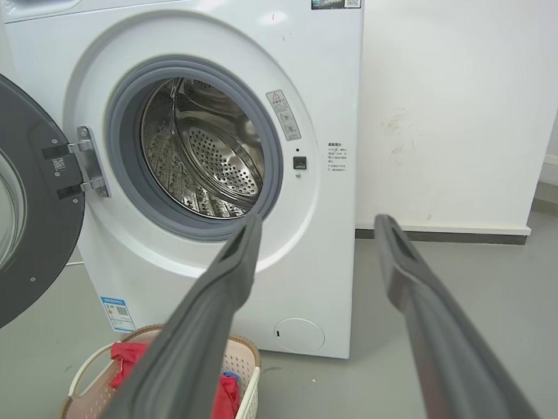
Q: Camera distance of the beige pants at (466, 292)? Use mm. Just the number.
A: Beige pants not found
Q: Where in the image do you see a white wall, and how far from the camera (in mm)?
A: (454, 116), 883 mm
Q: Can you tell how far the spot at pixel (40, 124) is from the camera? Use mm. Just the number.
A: 509
